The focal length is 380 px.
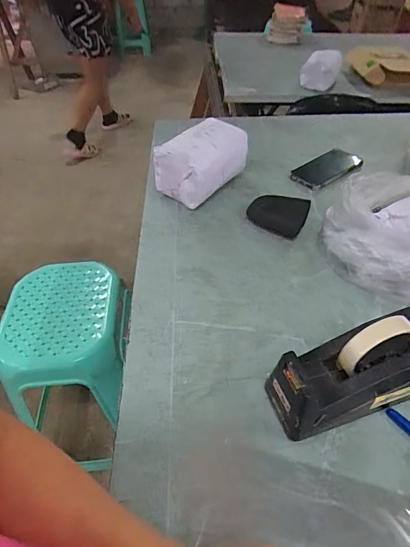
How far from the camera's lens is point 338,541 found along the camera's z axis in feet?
1.21

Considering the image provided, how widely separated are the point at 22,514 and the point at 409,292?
0.54m

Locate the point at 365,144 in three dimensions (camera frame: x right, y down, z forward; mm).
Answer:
(412, -331, 970)

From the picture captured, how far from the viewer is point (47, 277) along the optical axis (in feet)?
3.26

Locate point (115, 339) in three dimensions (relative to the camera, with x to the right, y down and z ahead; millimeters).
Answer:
(-202, 147, 850)

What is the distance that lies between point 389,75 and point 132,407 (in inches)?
76.32

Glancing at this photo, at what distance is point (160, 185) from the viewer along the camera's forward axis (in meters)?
0.79

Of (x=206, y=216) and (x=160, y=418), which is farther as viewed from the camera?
(x=206, y=216)

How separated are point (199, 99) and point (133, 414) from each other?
2590mm

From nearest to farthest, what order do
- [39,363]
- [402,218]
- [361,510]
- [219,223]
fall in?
[361,510] < [402,218] < [219,223] < [39,363]

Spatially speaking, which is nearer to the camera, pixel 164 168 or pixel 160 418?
pixel 160 418

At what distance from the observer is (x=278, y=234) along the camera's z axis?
71.3cm

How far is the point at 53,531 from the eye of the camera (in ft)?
0.91

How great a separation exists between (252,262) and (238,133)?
284 mm

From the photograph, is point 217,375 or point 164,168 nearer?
point 217,375

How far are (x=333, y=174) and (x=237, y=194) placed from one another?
226mm

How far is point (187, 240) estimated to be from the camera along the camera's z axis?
0.70 m

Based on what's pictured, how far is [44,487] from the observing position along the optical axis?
28.2cm

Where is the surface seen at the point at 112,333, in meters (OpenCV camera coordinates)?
(-0.210, 0.137, 0.858)

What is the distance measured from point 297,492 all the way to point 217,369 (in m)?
0.17

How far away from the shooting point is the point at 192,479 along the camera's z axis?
16.17 inches

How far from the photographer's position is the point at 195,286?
61.3cm

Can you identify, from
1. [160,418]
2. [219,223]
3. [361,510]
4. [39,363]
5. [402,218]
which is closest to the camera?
[361,510]
